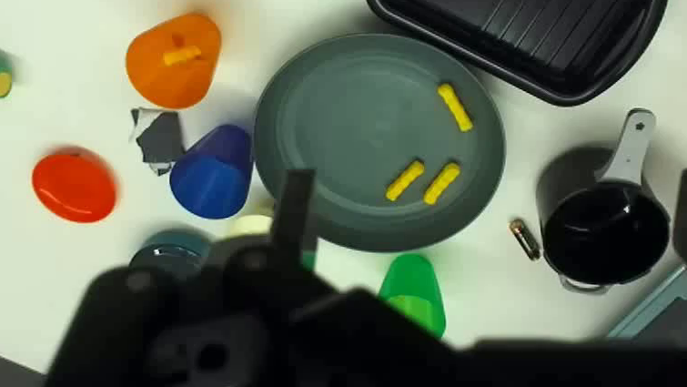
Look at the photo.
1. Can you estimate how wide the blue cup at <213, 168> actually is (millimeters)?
91 millimeters.
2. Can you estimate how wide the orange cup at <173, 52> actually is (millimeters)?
75 millimeters.
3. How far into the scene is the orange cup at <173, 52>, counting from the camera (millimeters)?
571 millimeters.
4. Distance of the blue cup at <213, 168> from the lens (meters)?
0.640 meters.
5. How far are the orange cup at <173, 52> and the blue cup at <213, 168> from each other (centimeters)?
12.8 centimeters.
